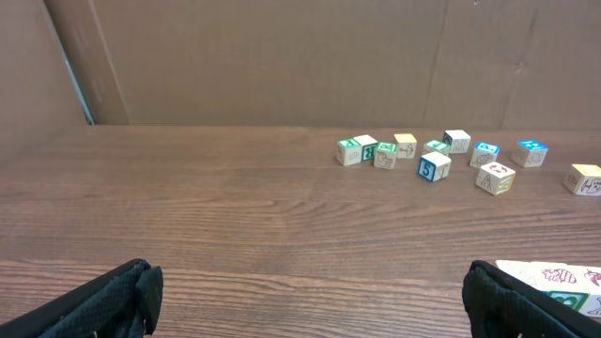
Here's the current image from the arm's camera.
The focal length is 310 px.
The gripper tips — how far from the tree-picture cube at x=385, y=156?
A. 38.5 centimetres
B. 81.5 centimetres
A
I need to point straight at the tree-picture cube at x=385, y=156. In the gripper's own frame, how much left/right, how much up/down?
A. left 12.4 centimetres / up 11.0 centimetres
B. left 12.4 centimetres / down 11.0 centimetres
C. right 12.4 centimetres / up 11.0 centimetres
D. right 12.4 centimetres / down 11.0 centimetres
D
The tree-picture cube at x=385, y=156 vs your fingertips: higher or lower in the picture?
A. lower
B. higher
B
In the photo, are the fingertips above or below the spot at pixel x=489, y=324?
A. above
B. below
A
